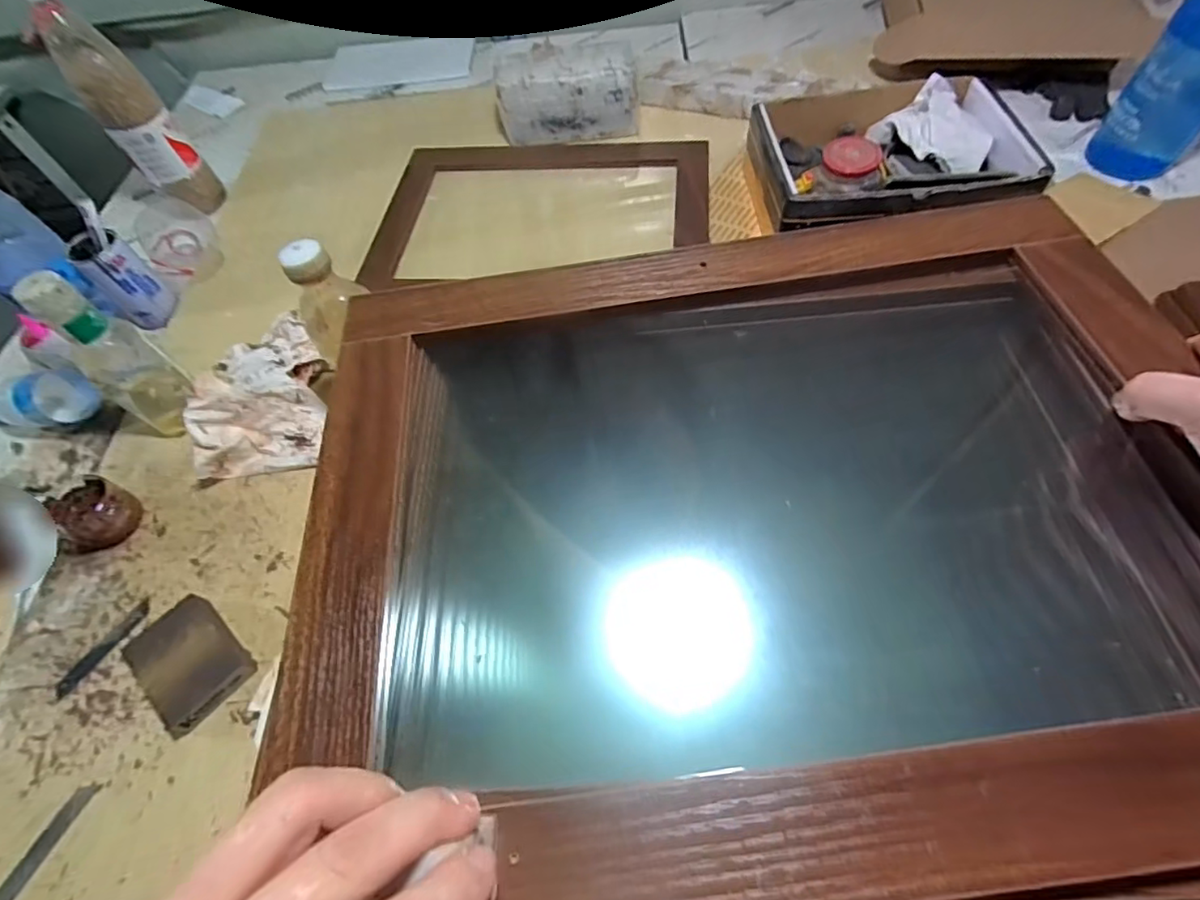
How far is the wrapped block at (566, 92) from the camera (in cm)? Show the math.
Edges: (494, 92), (637, 92)
Physical size across the view ≈ 22.8 cm
Size in the image = 637 − 494 = 143 px
Focal length ≈ 560 px
Depth = focal length × physical size ÷ size in the image = 560 × 22.8 ÷ 143 = 89.3 cm
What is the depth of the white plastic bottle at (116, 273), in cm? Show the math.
Edges: (79, 236), (168, 325)
Physical size across the view ≈ 16.6 cm
Size in the image = √((168 − 79)² + (325 − 236)²) = 126 px
Depth = focal length × physical size ÷ size in the image = 560 × 16.6 ÷ 126 = 73.8 cm
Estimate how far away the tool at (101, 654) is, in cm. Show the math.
Edges: (55, 696), (149, 602)
Physical size across the view ≈ 12.5 cm
Size in the image = √((149 − 55)² + (696 − 602)²) = 133 px
Depth = focal length × physical size ÷ size in the image = 560 × 12.5 ÷ 133 = 52.6 cm
